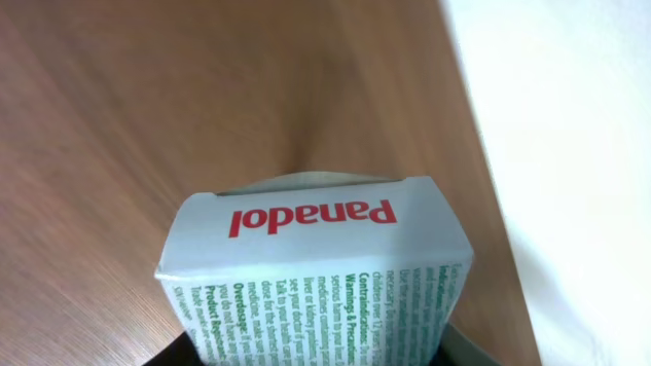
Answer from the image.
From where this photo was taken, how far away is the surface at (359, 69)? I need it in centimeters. About 38.8 cm.
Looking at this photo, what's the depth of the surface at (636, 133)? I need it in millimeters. About 345 mm.
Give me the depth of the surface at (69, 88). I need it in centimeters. About 27.3 cm.
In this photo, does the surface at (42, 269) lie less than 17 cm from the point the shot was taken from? No.
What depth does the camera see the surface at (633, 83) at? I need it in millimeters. About 323 mm.
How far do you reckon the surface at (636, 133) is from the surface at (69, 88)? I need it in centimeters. About 54.1 cm.
